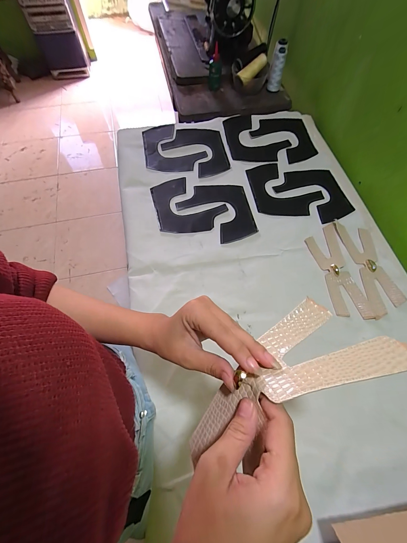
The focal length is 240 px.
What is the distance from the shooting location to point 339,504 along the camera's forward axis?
1.188 ft

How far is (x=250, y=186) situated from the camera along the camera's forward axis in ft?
2.098

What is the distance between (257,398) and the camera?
7.22 inches

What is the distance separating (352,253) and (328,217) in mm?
107

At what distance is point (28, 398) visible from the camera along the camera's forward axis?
0.475 feet

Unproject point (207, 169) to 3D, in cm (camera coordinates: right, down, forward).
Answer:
(1.1, -28.5, 66.6)

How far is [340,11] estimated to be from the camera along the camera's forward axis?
613mm

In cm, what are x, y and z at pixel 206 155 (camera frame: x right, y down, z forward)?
(0.8, -33.2, 68.8)

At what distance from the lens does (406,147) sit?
1.693 feet

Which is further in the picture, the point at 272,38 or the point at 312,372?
the point at 272,38

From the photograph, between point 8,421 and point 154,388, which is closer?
point 8,421

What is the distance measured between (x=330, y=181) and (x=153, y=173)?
0.476m

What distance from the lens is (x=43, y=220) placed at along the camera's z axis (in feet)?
4.775

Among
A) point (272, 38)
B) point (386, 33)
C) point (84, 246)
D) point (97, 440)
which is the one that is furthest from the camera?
point (84, 246)

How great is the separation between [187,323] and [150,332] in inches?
2.30

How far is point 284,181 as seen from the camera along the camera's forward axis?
25.64 inches

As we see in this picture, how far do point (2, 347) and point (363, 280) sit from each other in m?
0.606

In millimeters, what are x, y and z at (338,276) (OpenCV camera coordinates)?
(295, 11, 525)

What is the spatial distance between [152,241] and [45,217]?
1.263 metres

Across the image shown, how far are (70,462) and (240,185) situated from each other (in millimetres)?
630

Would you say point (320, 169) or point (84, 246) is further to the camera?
point (84, 246)

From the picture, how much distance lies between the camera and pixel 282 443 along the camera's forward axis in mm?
150

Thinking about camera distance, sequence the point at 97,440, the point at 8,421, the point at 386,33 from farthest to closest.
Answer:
the point at 386,33 > the point at 97,440 > the point at 8,421
